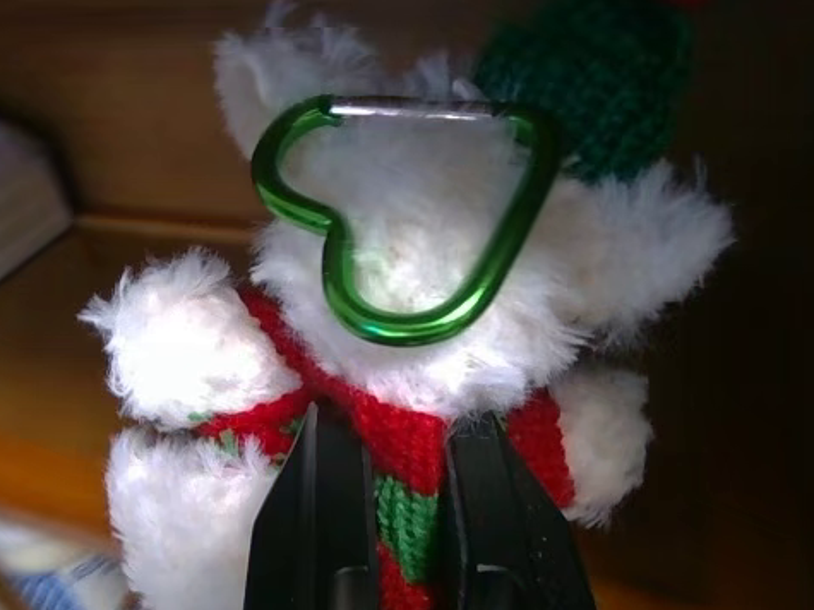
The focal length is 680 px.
If this photo were mirrored horizontally, which would appear on the left, the green heart-shaped clip or the toy?
=> the green heart-shaped clip
The gripper is over the toy and must go to the green heart-shaped clip. Which way across the image should it move, right or left?
=> right
